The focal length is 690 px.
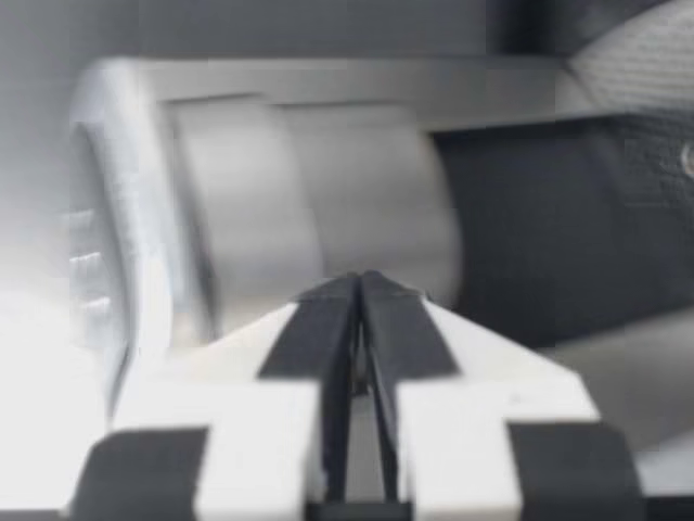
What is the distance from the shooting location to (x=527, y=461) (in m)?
0.056

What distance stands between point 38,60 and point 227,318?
602 millimetres

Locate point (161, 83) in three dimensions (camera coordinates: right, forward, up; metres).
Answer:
(-0.118, 0.394, 0.099)

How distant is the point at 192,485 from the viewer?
0.053 meters

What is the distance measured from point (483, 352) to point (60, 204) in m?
0.717

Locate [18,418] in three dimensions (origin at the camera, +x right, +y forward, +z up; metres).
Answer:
(-0.362, 0.715, -0.168)

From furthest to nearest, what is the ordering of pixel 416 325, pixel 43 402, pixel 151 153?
pixel 43 402, pixel 151 153, pixel 416 325

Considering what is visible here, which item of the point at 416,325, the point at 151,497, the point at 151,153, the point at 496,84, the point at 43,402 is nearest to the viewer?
the point at 151,497

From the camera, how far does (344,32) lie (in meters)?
0.598

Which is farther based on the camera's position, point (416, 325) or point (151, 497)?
point (416, 325)

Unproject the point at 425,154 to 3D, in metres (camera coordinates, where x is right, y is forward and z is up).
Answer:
(0.021, 0.251, 0.037)

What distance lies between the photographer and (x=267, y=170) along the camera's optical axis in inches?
8.71

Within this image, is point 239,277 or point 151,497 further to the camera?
point 239,277

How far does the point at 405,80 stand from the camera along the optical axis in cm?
43.5

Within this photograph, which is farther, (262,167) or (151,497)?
(262,167)

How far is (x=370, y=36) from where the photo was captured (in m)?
0.586

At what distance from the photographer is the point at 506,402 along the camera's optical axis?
65mm

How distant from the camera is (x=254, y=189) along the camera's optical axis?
0.217 m

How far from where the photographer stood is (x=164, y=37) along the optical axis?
666 mm

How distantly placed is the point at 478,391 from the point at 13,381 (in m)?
0.763

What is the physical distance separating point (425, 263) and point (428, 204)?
2.1 cm

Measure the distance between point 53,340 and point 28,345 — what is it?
0.090 ft

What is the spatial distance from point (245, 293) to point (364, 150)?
70 millimetres
